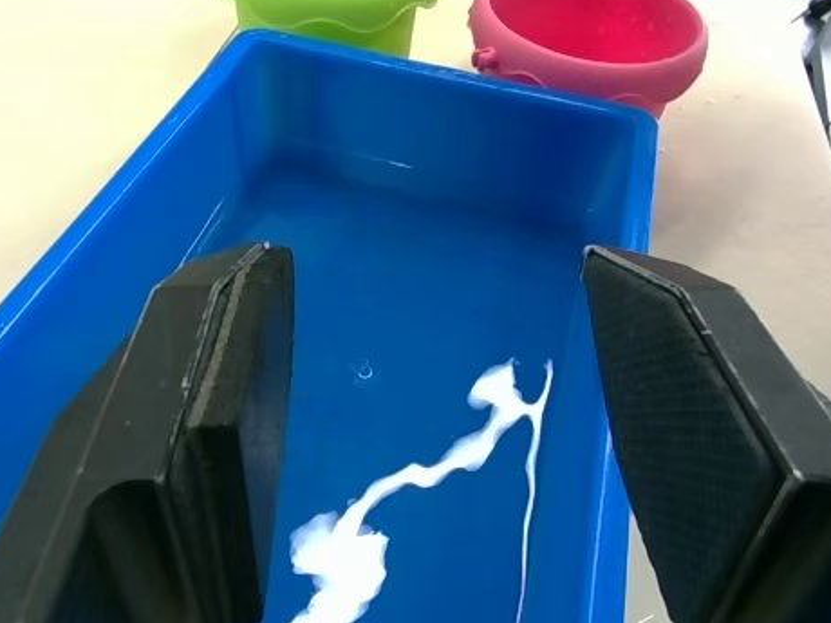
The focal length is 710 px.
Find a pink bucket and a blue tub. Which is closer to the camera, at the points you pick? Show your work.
Pink bucket: at (578, 26), depth ≈ 38.7 cm
Blue tub: at (438, 197), depth ≈ 33.6 cm
Compare the depths: 33.6 < 38.7
Answer: blue tub
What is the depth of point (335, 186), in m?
0.346
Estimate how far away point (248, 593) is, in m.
0.068
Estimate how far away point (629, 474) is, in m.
0.084
